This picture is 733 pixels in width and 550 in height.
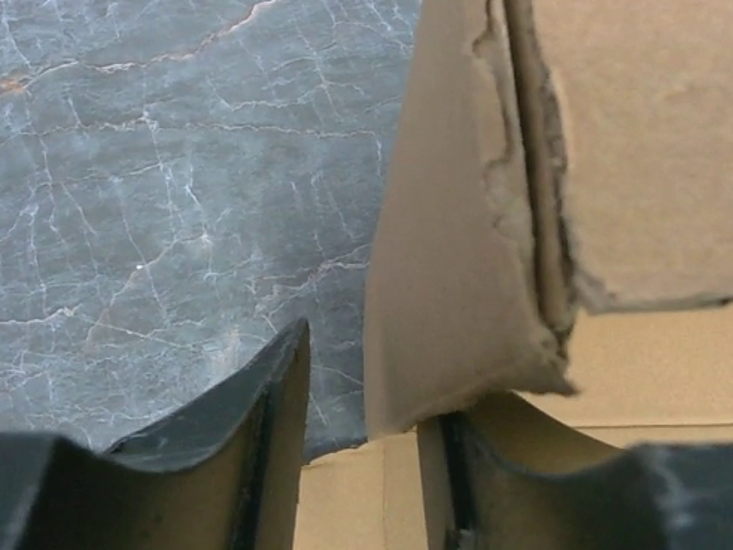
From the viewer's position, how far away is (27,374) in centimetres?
21.7

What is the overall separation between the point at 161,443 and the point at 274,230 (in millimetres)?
163

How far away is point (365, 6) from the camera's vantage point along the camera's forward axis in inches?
10.11

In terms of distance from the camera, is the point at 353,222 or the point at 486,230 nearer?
the point at 486,230

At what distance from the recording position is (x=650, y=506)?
0.033m

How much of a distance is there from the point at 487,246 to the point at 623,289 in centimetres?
1.9

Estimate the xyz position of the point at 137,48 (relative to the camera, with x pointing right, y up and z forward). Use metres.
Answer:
(-0.098, 0.097, 0.246)

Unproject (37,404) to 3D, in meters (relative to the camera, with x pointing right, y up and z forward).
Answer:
(-0.121, -0.048, 0.216)

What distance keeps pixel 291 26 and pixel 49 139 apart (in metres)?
0.112

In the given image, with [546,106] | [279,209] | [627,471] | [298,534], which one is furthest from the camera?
[279,209]

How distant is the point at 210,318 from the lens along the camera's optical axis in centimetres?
22.6

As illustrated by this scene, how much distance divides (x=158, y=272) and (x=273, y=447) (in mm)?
159

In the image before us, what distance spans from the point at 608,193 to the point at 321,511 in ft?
0.589

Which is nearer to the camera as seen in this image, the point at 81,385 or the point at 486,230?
the point at 486,230

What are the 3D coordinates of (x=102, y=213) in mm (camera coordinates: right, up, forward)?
(-105, 24, 231)

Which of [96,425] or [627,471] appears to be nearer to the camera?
[627,471]

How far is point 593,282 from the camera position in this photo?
0.064m

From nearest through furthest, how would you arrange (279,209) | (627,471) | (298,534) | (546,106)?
(627,471) < (546,106) < (298,534) < (279,209)

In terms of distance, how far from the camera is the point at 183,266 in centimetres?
22.9

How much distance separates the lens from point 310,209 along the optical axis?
0.776 ft

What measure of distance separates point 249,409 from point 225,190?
16.0cm

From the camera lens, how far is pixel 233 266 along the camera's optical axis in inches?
9.06

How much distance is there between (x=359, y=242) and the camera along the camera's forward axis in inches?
9.26
